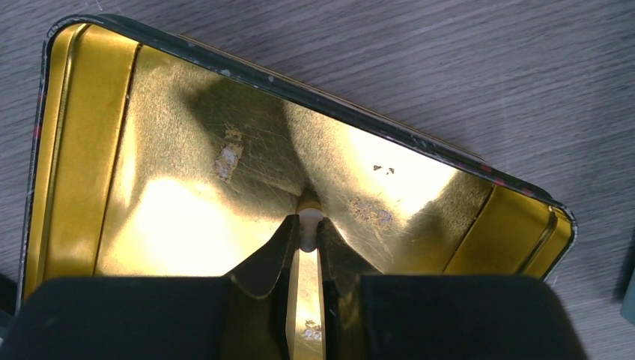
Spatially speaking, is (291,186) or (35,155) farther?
(291,186)

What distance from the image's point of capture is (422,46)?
13.6cm

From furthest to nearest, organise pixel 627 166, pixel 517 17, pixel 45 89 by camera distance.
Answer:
pixel 627 166
pixel 517 17
pixel 45 89

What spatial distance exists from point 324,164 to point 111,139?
93 millimetres

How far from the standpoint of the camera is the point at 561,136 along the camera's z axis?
149 mm

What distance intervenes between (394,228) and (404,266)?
0.91 inches

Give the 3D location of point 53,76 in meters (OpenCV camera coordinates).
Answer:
(-0.071, -0.030, 0.088)

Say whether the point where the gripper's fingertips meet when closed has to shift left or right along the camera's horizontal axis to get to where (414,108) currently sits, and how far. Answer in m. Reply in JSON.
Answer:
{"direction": "right", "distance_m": 0.048}

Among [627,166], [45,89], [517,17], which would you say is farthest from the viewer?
[627,166]

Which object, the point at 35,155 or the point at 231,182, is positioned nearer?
the point at 35,155

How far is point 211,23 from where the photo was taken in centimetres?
13.2

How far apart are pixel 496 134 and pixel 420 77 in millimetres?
45

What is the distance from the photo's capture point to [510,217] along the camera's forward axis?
0.446 feet

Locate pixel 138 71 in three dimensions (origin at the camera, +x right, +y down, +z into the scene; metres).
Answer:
(-0.073, -0.047, 0.134)

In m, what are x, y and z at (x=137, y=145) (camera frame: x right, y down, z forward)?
(-0.079, -0.017, 0.144)

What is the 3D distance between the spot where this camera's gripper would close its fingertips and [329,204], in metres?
0.015

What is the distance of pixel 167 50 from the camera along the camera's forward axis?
86 millimetres

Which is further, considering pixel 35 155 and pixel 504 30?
pixel 504 30

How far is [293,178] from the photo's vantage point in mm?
151

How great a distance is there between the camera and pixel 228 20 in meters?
0.132

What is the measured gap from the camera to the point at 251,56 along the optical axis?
13.6 cm

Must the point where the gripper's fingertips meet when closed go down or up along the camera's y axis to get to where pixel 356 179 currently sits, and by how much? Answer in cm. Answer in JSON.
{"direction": "up", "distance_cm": 2.0}

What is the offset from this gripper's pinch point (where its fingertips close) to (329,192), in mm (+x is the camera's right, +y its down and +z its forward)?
(11, -14, 4)

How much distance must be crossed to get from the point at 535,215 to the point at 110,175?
180 millimetres

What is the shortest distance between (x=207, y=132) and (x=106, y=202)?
0.061 meters

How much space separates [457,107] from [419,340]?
0.447ft

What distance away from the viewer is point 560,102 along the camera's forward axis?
0.473 feet
